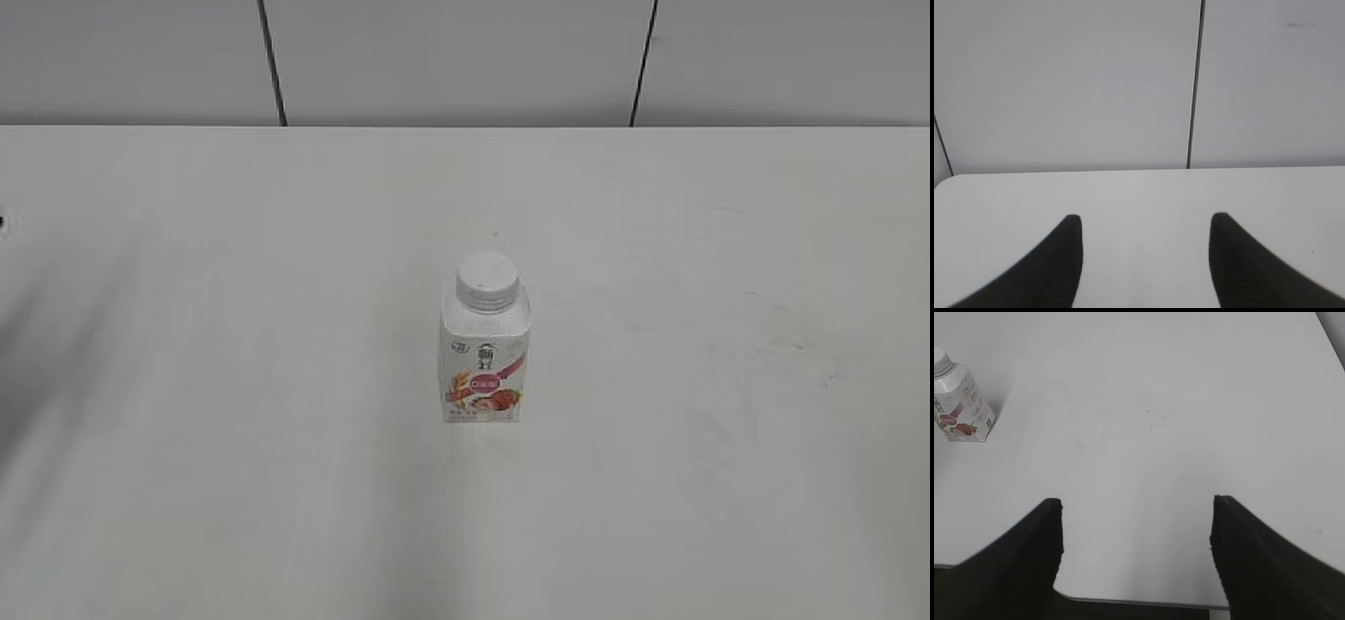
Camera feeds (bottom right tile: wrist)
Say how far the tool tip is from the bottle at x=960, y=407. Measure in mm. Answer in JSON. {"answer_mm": 365}
